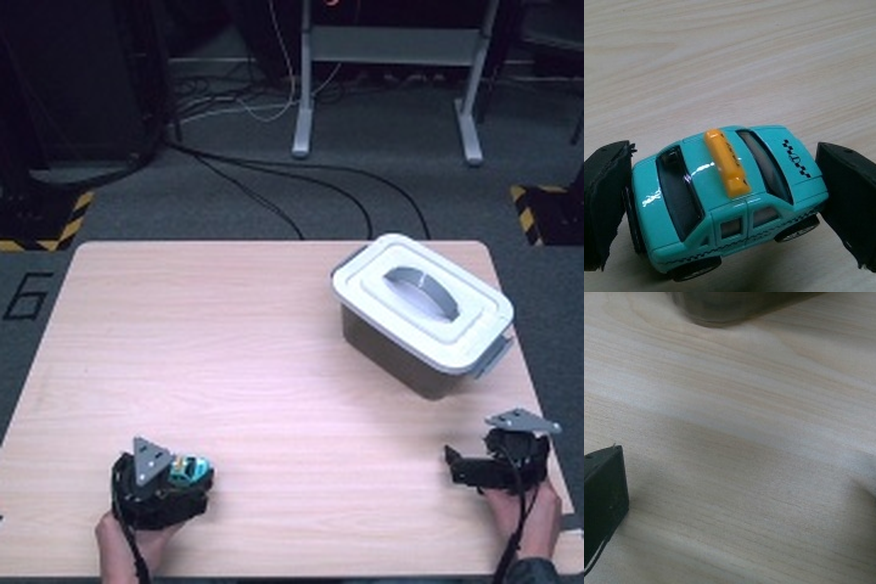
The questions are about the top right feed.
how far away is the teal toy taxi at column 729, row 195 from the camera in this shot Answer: 63 millimetres.
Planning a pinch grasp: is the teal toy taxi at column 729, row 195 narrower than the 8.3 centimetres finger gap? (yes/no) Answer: Yes.
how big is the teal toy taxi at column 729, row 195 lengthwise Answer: 57 millimetres.
